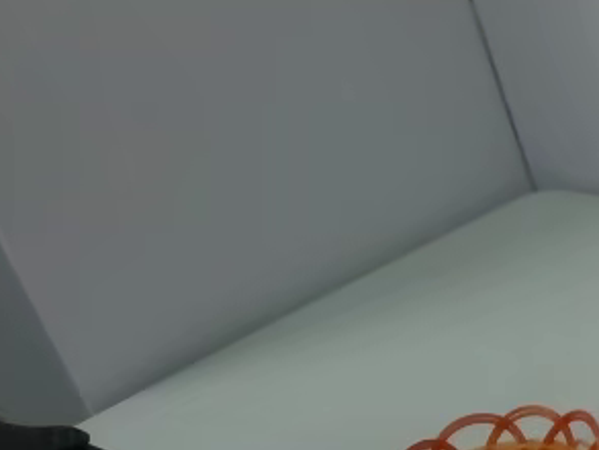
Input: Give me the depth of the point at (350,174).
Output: About 0.960 m from the camera.
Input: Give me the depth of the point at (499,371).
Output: About 0.697 m from the camera.
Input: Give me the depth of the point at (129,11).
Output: About 0.888 m from the camera.
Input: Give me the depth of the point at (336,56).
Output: About 0.943 m from the camera.
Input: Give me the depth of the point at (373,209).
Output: About 0.970 m from the camera.
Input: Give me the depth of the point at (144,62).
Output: About 0.897 m from the camera.
